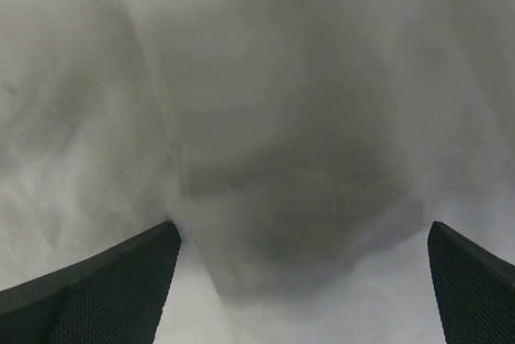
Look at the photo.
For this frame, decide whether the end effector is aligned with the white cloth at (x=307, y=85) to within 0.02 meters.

No.

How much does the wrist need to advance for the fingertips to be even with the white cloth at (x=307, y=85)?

Approx. 1.2 centimeters.

